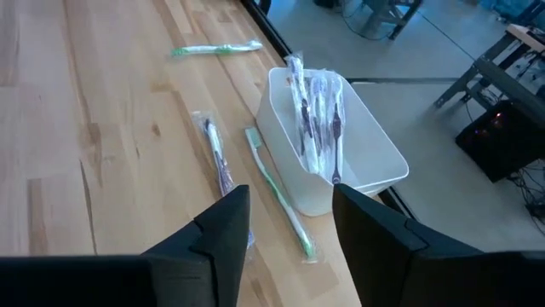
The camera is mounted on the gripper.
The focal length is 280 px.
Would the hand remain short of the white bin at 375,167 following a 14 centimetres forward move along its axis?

yes

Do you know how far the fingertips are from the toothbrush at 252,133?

28.3 centimetres

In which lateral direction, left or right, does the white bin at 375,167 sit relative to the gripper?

right

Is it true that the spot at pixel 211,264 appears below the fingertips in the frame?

yes

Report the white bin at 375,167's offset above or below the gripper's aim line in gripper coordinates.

10.0 centimetres down

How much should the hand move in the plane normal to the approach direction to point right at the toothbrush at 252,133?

3.7 centimetres left and 5.6 centimetres down

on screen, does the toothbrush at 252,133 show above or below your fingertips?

above

